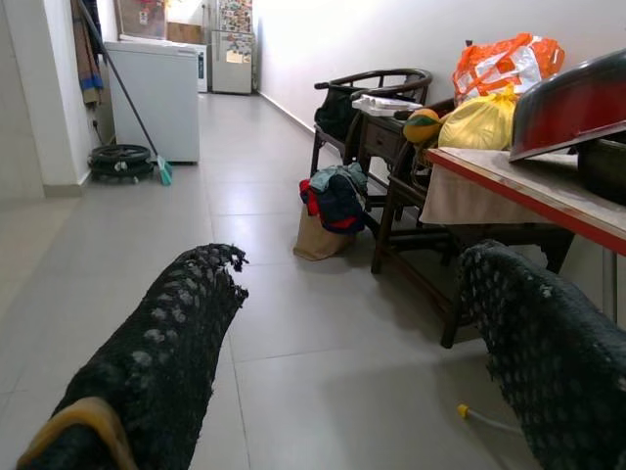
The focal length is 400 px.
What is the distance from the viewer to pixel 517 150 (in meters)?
0.770

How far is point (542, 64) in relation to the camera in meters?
1.360

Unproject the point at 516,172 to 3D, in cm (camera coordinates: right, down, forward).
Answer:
(37.2, -10.5, 73.3)

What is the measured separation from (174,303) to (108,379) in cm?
1.9

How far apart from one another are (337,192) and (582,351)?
5.193ft

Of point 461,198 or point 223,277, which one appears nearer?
point 223,277

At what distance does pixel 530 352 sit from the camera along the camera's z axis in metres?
0.076

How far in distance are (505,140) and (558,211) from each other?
519mm

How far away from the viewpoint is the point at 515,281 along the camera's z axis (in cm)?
8.1

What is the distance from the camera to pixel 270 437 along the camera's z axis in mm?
985

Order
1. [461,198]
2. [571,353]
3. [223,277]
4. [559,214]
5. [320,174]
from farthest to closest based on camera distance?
[320,174] > [461,198] > [559,214] > [223,277] > [571,353]

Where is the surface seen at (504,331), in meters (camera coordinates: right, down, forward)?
(0.040, 0.021, 0.084)

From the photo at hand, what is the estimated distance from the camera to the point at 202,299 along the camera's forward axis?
0.081m

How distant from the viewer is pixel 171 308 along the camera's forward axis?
0.072m

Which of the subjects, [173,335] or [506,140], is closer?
[173,335]

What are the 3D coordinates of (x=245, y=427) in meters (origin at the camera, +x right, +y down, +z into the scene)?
(-0.172, 0.496, 1.004)

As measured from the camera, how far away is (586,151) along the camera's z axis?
0.676m

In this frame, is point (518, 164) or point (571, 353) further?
point (518, 164)

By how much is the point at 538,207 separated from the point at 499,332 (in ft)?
2.040

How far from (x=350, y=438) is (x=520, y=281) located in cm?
105.3

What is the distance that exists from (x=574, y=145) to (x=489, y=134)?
16.99 inches

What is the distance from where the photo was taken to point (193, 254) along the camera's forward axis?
9.4cm

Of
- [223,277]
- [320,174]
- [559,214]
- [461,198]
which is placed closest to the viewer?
[223,277]
